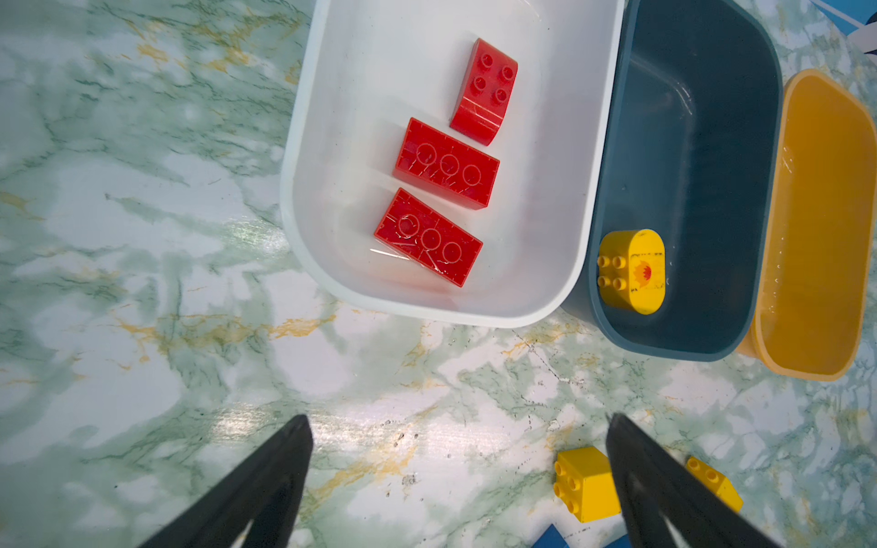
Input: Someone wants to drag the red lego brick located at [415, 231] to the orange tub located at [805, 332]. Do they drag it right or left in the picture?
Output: right
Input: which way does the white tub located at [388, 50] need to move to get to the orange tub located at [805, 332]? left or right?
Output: right
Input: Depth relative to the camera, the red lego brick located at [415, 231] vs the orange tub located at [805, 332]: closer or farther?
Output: closer
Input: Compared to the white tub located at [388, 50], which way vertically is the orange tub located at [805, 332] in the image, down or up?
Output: down
